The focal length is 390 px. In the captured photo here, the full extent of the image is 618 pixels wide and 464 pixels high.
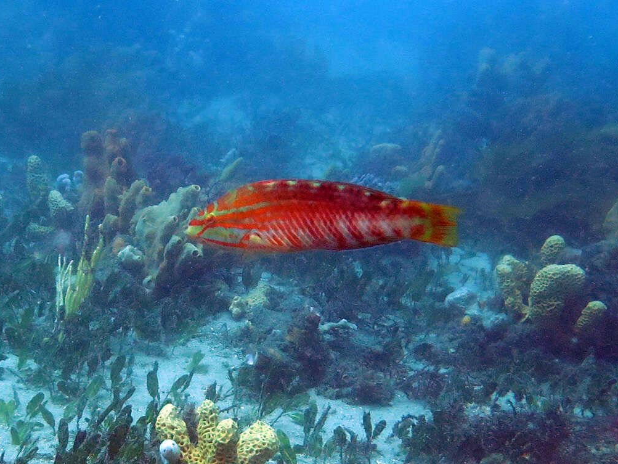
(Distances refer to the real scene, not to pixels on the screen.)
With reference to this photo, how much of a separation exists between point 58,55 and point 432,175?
22475 millimetres

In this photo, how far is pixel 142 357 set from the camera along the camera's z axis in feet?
14.9

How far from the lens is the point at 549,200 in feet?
30.5

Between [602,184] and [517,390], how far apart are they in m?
7.12

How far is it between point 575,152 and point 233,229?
454 inches

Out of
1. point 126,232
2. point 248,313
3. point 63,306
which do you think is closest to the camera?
point 63,306

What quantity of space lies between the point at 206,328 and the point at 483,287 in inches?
209

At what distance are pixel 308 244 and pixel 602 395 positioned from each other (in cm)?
477

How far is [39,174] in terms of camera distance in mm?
9091

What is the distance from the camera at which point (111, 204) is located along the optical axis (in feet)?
24.2

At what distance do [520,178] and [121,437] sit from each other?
415 inches

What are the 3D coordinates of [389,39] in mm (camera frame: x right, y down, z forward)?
(12594, -30027, 60992)

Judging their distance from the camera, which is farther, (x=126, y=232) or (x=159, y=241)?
(x=126, y=232)

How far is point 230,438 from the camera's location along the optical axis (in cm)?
250

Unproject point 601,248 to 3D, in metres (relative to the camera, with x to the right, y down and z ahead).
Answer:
(5.36, 0.31, 7.17)

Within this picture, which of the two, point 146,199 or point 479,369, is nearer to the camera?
point 479,369

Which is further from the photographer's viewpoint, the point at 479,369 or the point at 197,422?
the point at 479,369

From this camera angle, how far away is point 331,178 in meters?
12.1

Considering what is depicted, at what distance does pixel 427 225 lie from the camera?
1.42 m

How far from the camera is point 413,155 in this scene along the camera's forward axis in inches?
641

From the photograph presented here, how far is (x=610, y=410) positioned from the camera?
14.1 feet

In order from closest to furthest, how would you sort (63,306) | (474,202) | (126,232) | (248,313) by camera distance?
(63,306) < (248,313) < (126,232) < (474,202)

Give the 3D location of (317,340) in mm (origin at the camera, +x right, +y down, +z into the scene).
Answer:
(97, 1314, 4722)
